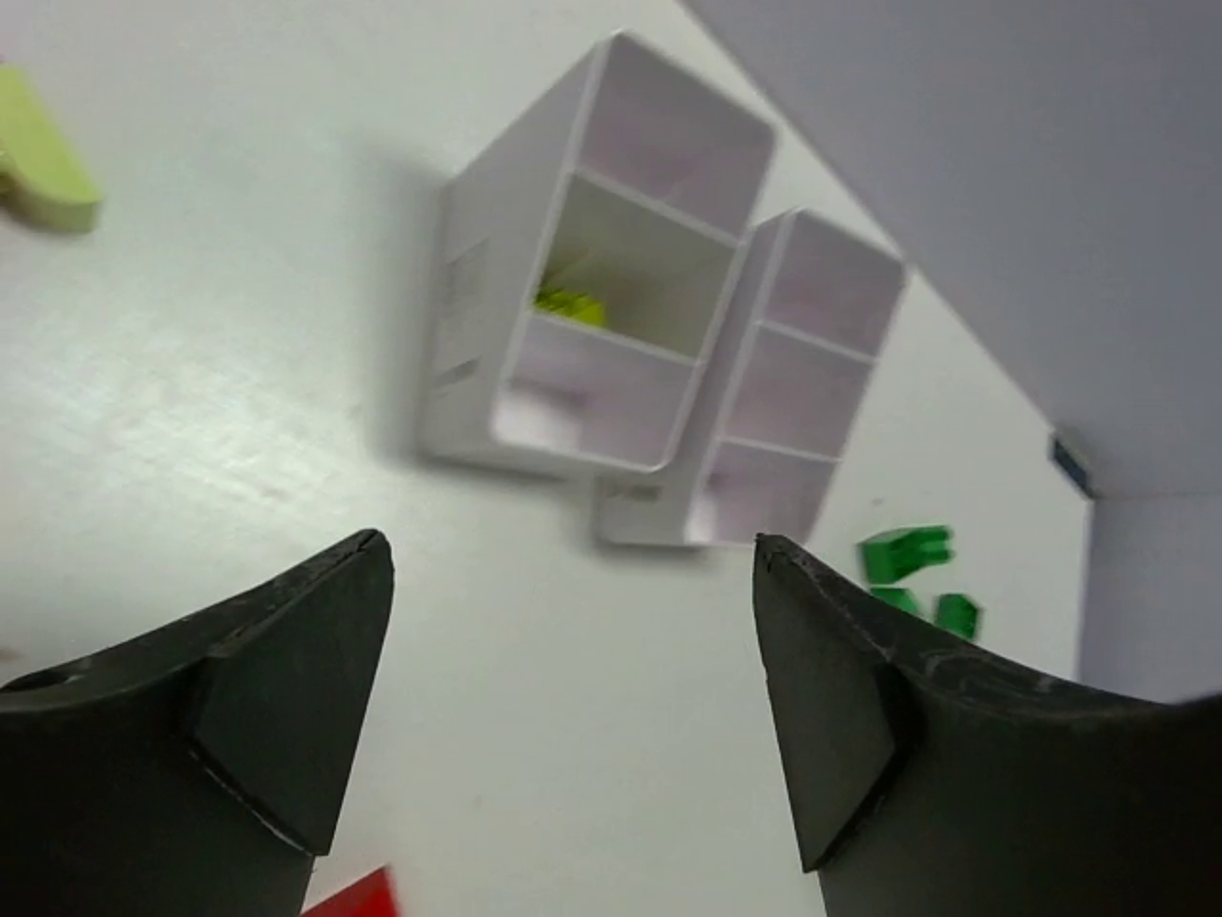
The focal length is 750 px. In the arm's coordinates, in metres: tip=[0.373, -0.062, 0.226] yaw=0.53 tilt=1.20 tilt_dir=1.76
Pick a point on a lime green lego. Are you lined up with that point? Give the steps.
Lime green lego: at (52, 191)
Spot straight below the gripper: (257, 578)
Gap right in the image ≈ -0.086 m
Gap up in the image ≈ 0.124 m
Image right, in the arm's axes = (cos(yaw), sin(yaw)) = (cos(0.53), sin(0.53)) = (0.863, 0.506)
Image up, in the arm's axes = (-sin(yaw), cos(yaw)) = (-0.506, 0.863)
Move = gap right * image right + gap up * image up = -0.086 * (0.863, 0.506) + 0.124 * (-0.506, 0.863) = (-0.137, 0.063) m
Target = tip + move = (0.373, -0.062) + (-0.137, 0.063) = (0.236, 0.001) m
Length of the move = sqrt((-0.137)^2 + 0.063^2) = 0.151 m
Lined up (within 0.02 m)? 0.151 >= 0.02, so no
